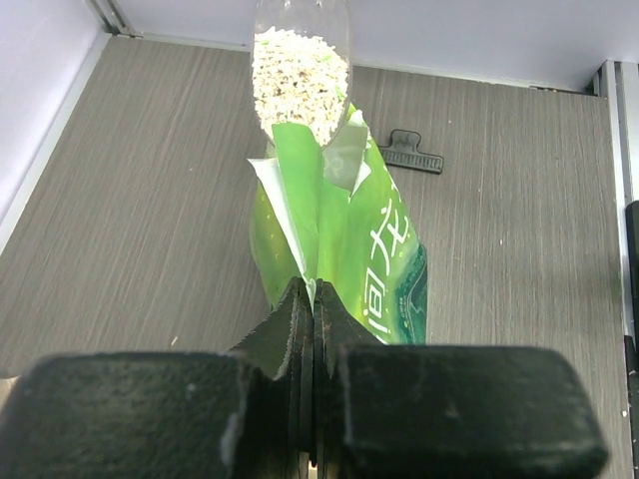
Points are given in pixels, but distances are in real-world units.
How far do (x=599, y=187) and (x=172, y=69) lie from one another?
0.580m

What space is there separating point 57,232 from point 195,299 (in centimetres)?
19.8

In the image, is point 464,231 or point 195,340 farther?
point 464,231

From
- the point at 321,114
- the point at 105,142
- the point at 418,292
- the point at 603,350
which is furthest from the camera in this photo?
the point at 105,142

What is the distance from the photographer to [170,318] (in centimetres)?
42.8

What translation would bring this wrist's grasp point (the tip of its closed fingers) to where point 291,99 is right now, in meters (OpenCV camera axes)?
(-0.013, -0.097, 0.066)

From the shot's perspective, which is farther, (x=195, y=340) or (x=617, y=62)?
(x=617, y=62)

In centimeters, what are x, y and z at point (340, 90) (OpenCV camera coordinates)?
(1.1, -8.4, 21.6)

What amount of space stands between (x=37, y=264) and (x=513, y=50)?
66.9 centimetres

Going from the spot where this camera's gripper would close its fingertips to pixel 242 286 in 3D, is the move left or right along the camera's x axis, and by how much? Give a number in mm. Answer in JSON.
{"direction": "left", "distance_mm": 84}

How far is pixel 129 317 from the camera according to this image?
0.430m

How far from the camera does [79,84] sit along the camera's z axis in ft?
1.820

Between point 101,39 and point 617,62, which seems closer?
point 617,62

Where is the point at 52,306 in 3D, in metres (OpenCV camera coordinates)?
(-0.302, 0.074, 0.437)

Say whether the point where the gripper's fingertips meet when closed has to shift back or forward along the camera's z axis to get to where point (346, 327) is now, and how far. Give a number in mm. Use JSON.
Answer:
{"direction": "back", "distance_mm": 55}

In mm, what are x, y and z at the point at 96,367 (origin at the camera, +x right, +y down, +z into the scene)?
(-19, 11, 33)

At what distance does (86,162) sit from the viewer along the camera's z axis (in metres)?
0.503

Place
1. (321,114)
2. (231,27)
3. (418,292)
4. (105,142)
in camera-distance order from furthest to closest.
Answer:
(231,27) > (105,142) > (418,292) > (321,114)

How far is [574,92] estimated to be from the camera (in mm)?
536

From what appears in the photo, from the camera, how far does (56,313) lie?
0.434 meters

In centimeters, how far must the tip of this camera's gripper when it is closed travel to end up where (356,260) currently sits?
7.8

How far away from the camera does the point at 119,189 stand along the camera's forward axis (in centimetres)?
48.7

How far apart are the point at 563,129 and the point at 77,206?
0.620m

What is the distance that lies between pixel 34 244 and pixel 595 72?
773 mm

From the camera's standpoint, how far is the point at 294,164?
16.4 centimetres

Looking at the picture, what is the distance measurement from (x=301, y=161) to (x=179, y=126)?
1.346 ft

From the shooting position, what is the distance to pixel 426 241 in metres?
0.449
